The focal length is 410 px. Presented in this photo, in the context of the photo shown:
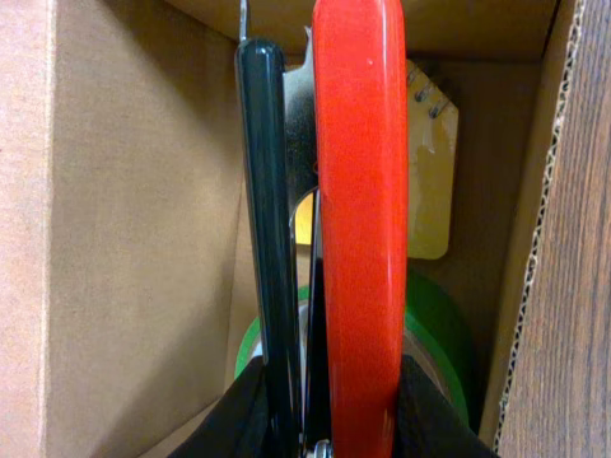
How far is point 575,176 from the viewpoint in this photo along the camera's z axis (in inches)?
5.94

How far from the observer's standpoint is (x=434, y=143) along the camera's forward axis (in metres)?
0.16

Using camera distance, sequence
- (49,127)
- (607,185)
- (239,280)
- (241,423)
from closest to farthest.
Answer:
(241,423)
(49,127)
(607,185)
(239,280)

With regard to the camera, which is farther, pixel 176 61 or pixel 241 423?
pixel 176 61

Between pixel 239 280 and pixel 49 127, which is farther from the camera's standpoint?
pixel 239 280

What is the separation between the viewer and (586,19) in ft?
0.47

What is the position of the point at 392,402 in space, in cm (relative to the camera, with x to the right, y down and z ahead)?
(1.6, 3.2, 7.5)

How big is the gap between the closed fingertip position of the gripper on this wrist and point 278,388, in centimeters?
2.0

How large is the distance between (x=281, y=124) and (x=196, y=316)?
0.12m

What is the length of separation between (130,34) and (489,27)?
0.373 ft

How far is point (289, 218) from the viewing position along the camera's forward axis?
73 mm

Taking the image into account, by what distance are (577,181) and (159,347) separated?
17.0 cm

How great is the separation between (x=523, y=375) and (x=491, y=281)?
0.04 meters

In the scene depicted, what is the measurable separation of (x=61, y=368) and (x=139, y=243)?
0.04 meters

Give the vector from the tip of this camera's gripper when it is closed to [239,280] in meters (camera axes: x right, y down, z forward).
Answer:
(-0.037, -0.010, 0.102)

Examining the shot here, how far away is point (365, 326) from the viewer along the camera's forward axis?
2.82 inches

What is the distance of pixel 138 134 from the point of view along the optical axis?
0.14 metres

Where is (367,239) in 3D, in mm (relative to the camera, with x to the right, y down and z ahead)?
(10, 2, 68)

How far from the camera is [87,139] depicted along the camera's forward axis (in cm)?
12.4

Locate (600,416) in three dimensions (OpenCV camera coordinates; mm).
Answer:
(118, 75, 155)

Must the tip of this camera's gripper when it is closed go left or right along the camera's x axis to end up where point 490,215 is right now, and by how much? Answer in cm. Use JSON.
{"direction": "right", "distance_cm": 6.9}

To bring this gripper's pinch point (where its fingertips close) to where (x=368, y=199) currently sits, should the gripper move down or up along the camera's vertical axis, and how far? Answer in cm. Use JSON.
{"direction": "up", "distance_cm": 3.9}

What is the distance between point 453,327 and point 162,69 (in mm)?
145

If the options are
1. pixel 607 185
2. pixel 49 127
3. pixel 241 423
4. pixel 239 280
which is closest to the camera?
pixel 241 423

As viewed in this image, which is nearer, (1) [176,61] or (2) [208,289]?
(1) [176,61]

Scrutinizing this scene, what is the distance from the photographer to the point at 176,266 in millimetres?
159

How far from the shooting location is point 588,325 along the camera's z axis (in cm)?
15.4
